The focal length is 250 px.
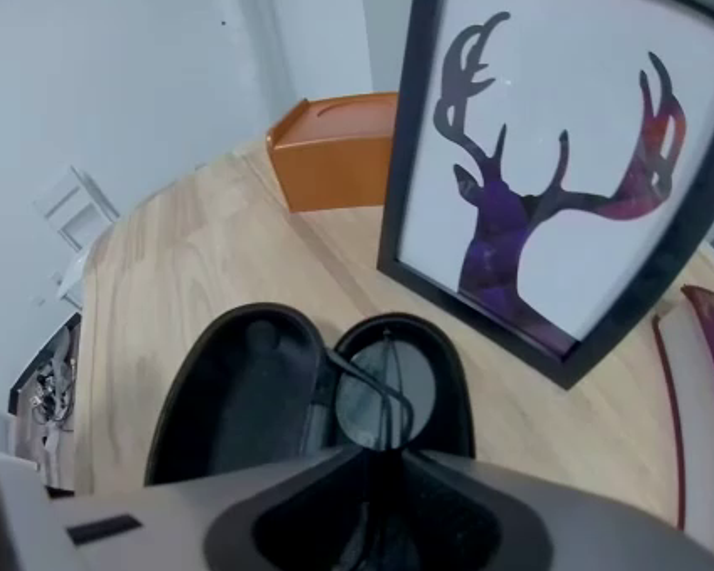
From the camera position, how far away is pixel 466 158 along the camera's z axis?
4.64 inches

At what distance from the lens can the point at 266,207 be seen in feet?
0.959

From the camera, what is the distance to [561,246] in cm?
9.8

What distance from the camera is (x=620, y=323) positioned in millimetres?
82

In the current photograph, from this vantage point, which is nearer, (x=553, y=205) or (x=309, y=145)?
(x=553, y=205)

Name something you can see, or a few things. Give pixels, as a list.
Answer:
- folded glasses (383, 390)

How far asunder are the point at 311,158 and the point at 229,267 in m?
0.125

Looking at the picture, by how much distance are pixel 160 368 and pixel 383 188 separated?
0.249 m

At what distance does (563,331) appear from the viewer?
0.352ft

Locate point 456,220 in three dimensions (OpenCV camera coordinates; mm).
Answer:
(55, -38, 136)

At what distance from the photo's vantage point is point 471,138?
0.112m

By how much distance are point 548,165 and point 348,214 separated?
18.4cm

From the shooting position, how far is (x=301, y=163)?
0.227 metres

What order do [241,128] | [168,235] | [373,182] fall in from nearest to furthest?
[373,182]
[168,235]
[241,128]

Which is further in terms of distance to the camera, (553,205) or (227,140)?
(227,140)

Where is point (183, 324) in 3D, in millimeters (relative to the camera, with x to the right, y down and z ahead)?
(-152, 30, 201)

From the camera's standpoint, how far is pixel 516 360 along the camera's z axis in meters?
0.133

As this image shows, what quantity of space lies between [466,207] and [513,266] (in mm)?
40
